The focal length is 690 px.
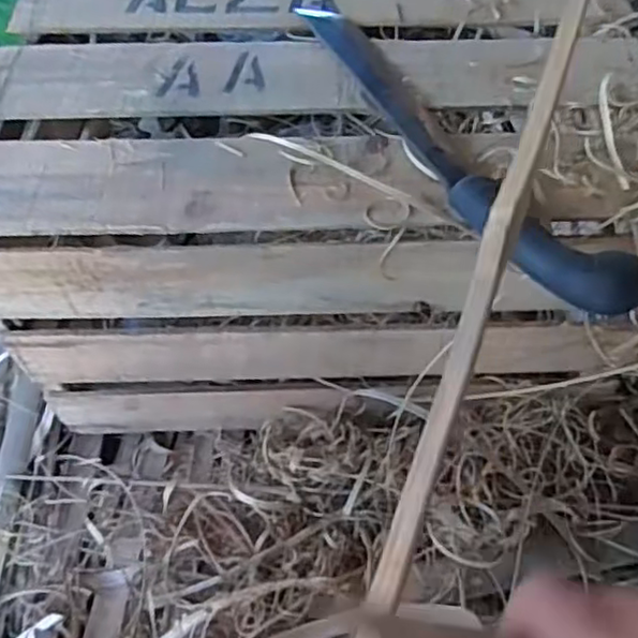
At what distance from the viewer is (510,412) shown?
68.6 centimetres

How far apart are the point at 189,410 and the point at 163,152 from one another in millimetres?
305

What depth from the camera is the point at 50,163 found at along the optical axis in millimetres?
542

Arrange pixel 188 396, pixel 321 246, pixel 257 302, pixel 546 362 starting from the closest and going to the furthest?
1. pixel 321 246
2. pixel 257 302
3. pixel 546 362
4. pixel 188 396

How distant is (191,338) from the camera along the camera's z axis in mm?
624

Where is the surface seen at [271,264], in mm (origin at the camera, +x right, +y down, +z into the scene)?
(-36, -42, 528)

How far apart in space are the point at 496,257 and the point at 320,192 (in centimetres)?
28.0

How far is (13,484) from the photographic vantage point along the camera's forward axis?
0.77 metres

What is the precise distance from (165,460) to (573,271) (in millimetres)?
552

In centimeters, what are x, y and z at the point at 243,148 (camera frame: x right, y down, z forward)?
(-6.0, -13.6, 54.4)

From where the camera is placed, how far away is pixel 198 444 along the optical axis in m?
0.82

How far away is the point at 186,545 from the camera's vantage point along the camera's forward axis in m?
0.69

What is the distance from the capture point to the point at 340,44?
602 mm

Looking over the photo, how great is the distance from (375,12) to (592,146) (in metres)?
0.26

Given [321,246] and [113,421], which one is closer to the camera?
[321,246]

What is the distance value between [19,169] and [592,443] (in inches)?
22.37

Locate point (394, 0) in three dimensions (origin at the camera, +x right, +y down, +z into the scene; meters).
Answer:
(0.072, -0.307, 0.647)

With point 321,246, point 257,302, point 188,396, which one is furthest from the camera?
point 188,396

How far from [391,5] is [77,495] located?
60.7 cm

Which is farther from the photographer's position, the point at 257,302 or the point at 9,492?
the point at 9,492

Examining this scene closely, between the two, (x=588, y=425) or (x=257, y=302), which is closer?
(x=257, y=302)

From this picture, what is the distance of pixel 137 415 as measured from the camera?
2.487 feet

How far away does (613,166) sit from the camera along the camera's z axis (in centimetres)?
50.9
